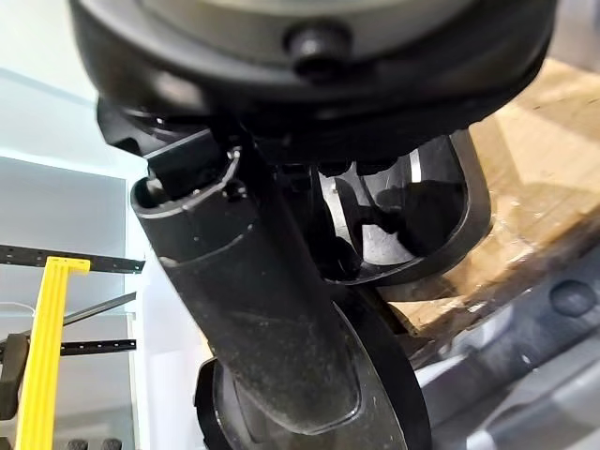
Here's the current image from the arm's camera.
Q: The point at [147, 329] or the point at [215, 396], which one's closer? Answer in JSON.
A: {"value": "point at [215, 396]"}
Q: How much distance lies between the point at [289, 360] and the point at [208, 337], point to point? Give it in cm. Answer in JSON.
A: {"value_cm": 2.2}
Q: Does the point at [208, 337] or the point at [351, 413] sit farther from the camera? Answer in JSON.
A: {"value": "point at [351, 413]"}
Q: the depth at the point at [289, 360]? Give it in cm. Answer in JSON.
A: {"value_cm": 7.6}
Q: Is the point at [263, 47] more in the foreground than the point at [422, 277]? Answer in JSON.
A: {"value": true}
